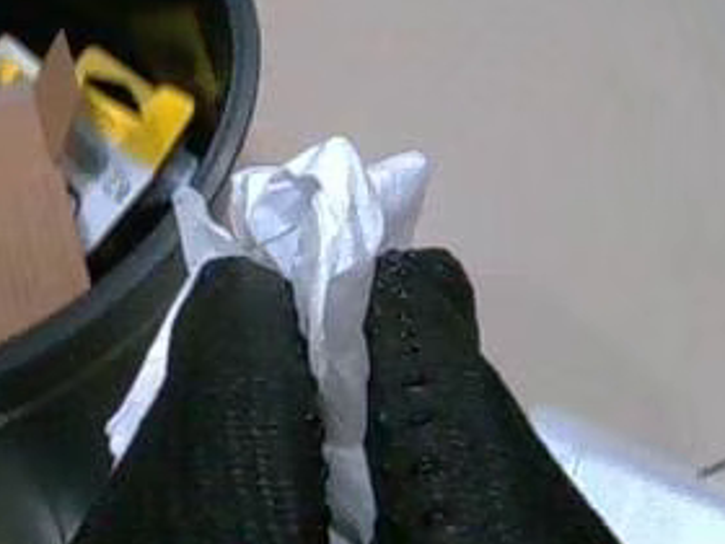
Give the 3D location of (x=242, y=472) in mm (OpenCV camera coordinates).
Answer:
(-7, 12, 64)

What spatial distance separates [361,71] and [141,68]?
261 millimetres

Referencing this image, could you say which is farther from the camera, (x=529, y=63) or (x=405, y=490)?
(x=529, y=63)

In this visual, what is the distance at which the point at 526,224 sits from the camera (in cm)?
64.0

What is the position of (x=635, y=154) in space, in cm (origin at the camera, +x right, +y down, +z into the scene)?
(16.8, -7.4, 67.2)

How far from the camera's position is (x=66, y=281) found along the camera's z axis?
14.47 inches

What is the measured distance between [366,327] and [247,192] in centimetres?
2.0

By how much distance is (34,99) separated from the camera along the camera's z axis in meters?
0.423

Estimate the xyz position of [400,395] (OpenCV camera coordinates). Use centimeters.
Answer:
(0.2, 0.8, 7.3)

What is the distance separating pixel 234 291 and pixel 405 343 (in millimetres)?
14

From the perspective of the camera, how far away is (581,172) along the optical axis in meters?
0.662

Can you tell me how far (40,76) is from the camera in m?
0.424

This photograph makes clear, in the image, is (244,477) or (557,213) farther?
(557,213)

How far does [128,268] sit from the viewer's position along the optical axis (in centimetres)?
29.7

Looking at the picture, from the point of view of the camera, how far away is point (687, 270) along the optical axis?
0.629 m

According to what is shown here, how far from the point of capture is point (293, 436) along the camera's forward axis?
2.67 inches

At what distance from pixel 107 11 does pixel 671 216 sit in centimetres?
36.7

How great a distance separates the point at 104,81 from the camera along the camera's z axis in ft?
1.501

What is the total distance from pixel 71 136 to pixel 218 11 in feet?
0.285

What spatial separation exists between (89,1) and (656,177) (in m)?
0.374
